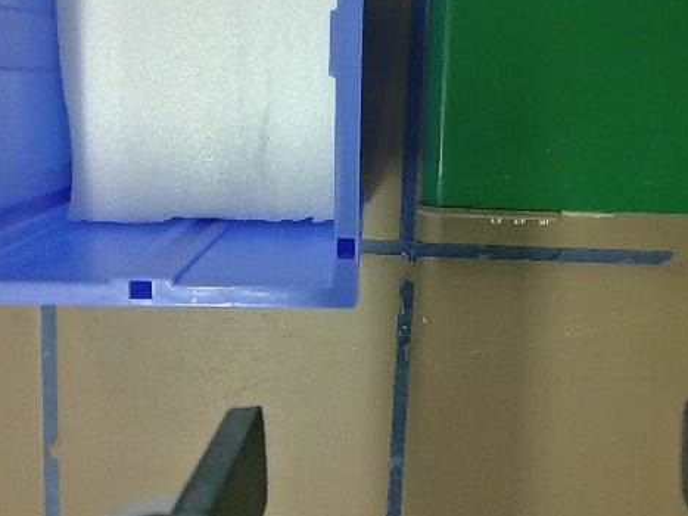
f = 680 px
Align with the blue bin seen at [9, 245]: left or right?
left
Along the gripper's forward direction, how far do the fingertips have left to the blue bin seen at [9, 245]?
20.1 cm
